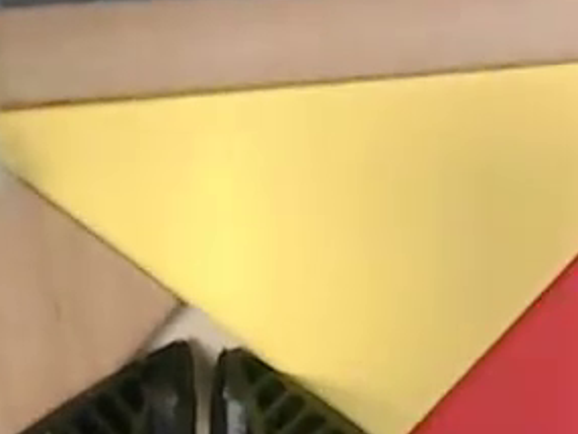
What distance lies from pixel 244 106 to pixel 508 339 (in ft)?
0.162

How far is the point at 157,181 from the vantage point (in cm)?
11.0

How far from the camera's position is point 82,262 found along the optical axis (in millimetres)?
112

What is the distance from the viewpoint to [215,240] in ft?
0.373

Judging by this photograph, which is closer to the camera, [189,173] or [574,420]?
[189,173]

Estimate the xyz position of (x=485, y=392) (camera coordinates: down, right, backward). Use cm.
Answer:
(2.4, 2.7, -12.7)

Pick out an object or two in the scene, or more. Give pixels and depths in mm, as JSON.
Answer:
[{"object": "large yellow triangle", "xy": [376, 199], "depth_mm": 116}]

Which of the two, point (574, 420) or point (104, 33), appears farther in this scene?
point (574, 420)

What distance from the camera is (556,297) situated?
126 mm

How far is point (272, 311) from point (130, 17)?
0.134 ft

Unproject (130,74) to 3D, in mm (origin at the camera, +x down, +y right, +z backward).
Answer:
(-16, -18, -105)

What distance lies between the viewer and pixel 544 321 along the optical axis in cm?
12.6

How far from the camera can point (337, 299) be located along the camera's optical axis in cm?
11.9

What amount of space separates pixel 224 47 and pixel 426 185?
0.031 metres

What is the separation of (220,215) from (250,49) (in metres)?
0.021

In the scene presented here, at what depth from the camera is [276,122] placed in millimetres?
110

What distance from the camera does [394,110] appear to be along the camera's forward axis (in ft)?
0.370
